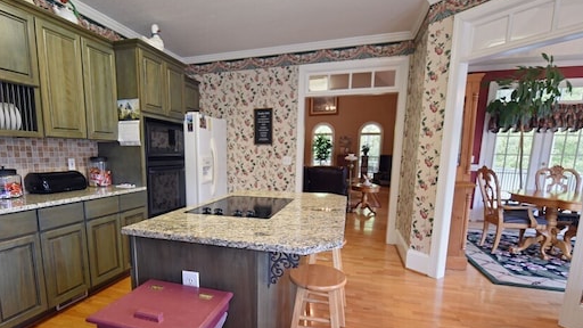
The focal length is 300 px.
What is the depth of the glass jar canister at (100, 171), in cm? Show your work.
Opposite edges: (99, 156), (99, 186)
Real size ≈ 31.3 cm
Size in the image = 186 - 156 = 30 px
Distance from the camera = focal length * real size / size in the image = 300 * 31.3 / 30 = 313.0 cm
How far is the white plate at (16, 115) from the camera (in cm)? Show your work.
Opposite edges: (13, 104), (16, 130)
Real size ≈ 19.3 cm
Size in the image = sqrt((16 - 13)^2 + (130 - 104)^2) = 26 px
Distance from the camera = focal length * real size / size in the image = 300 * 19.3 / 26 = 222.7 cm
